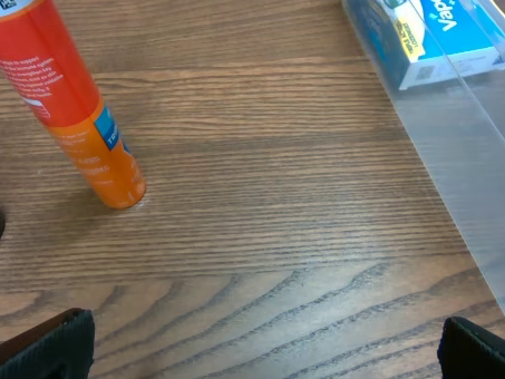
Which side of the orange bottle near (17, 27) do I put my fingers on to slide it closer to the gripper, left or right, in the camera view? left
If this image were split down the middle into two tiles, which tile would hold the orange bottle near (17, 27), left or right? left
